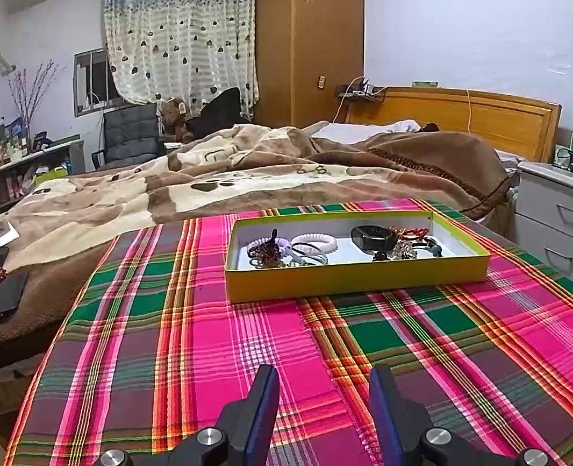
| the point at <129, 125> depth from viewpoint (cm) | 229.3 |
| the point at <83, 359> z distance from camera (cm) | 23.1 |
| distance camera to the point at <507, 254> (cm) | 38.4 |
